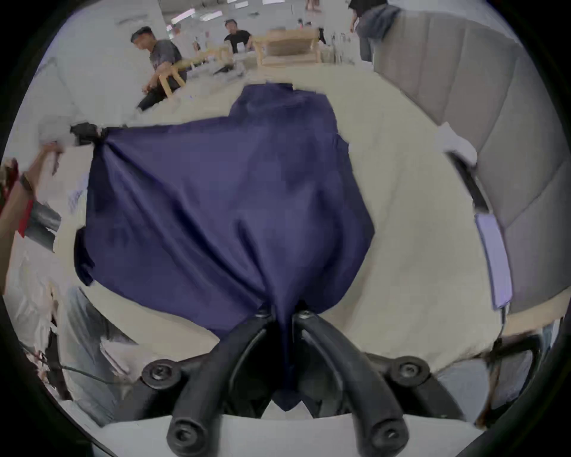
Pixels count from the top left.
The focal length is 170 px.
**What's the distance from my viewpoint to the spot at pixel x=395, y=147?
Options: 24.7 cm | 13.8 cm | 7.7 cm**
24.7 cm

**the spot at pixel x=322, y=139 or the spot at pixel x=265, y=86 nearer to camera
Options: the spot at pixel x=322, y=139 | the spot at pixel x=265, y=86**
the spot at pixel x=322, y=139

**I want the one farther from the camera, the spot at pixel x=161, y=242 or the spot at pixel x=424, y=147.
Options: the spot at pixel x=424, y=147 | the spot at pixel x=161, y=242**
the spot at pixel x=424, y=147

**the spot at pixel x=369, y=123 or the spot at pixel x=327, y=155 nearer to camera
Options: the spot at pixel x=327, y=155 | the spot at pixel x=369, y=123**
the spot at pixel x=327, y=155

